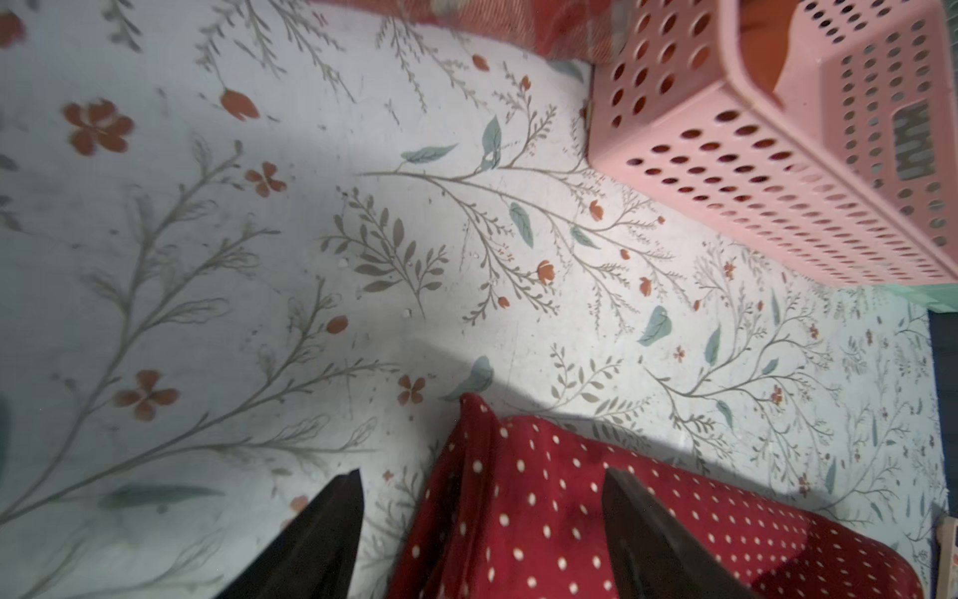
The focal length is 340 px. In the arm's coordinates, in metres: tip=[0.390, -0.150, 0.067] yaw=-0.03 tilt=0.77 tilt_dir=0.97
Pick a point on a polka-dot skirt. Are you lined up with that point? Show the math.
Polka-dot skirt: pixel (507, 535)
Where the gripper would land, going straight down: (423, 446)
Error right in the image ≈ 0.018 m
Error up in the image ≈ -0.020 m
Image right, in the arm's axes = (cos(yaw), sin(yaw)) = (cos(-0.03), sin(-0.03)) = (1.000, -0.030)
Image up, in the arm's axes = (-sin(yaw), cos(yaw)) = (0.030, 1.000)
Move = error right × image right + error up × image up = 0.018 × (1.000, -0.030) + (-0.020) × (0.030, 1.000) = (0.017, -0.021) m
Target = tip + move = (0.390, -0.150) + (0.017, -0.021) = (0.407, -0.171) m
Length of the move = √(0.017² + (-0.021)²) = 0.027 m
Lined up (within 0.02 m)? 0.027 ≥ 0.02, so no
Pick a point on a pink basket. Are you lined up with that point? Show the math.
Pink basket: pixel (820, 179)
Where the gripper would land, going straight down: (423, 446)
Error right in the image ≈ 0.183 m
Error up in the image ≈ 0.116 m
Image right, in the arm's axes = (cos(yaw), sin(yaw)) = (cos(-0.03), sin(-0.03)) = (1.000, -0.030)
Image up, in the arm's axes = (-sin(yaw), cos(yaw)) = (0.030, 1.000)
Move = error right × image right + error up × image up = 0.183 × (1.000, -0.030) + 0.116 × (0.030, 1.000) = (0.186, 0.111) m
Target = tip + move = (0.390, -0.150) + (0.186, 0.111) = (0.576, -0.039) m
Length of the move = √(0.186² + 0.111²) = 0.217 m
Lined up (within 0.02 m)? 0.217 ≥ 0.02, so no
